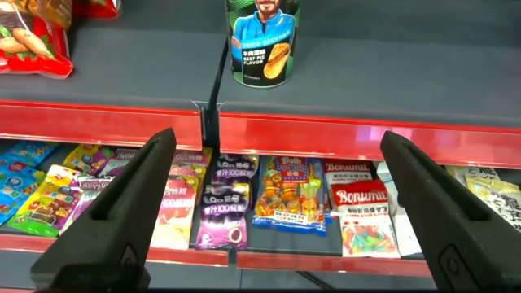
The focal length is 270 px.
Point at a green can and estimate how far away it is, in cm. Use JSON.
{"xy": [262, 41], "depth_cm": 22.9}
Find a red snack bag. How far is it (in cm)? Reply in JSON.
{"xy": [32, 37], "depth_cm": 26.9}
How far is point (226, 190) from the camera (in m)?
0.632
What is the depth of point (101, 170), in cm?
65.5
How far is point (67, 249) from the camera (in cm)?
6.8
